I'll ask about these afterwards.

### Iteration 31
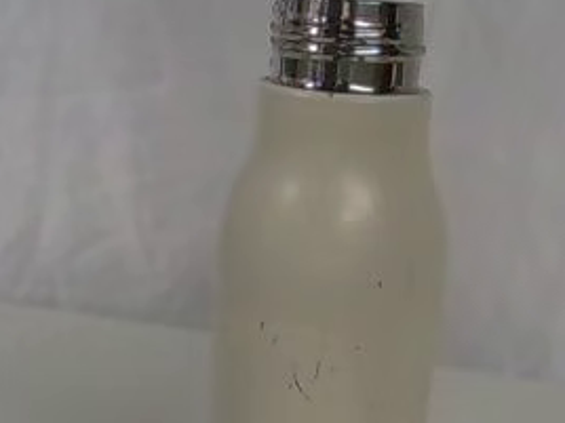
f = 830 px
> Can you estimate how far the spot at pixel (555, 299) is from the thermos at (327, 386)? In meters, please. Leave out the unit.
0.412
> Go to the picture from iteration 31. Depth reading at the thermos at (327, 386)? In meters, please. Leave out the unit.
0.215
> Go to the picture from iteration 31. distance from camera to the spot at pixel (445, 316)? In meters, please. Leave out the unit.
0.605

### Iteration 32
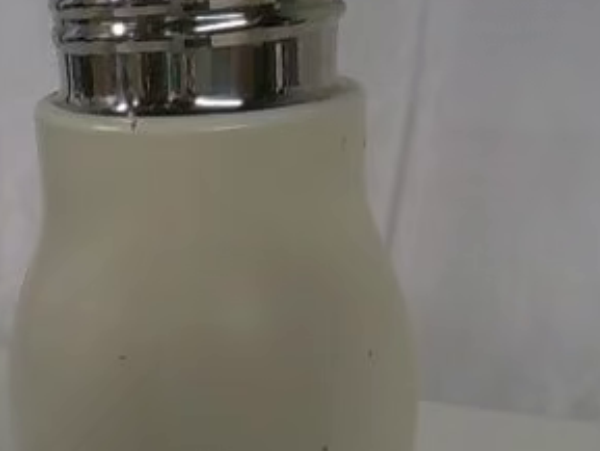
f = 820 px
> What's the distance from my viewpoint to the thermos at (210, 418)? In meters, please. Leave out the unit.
0.111
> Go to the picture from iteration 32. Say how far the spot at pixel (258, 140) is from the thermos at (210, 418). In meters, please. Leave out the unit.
0.038
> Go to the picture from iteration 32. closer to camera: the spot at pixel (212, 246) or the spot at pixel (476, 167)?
spot at pixel (212, 246)
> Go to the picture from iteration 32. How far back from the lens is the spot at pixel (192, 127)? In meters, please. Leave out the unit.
0.108
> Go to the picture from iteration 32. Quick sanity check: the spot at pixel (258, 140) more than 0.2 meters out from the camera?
no
